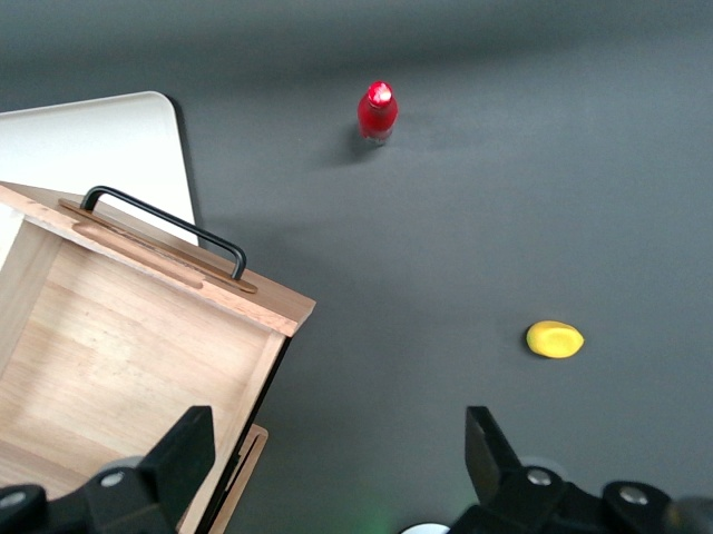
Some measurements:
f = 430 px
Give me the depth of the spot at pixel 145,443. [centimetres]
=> 48.8
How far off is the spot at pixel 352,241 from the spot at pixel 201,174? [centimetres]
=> 25.9
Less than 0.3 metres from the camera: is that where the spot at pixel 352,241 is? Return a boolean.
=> False
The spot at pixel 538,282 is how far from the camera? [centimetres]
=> 68.5
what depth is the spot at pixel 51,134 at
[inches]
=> 25.9
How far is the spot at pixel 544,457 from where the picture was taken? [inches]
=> 28.2
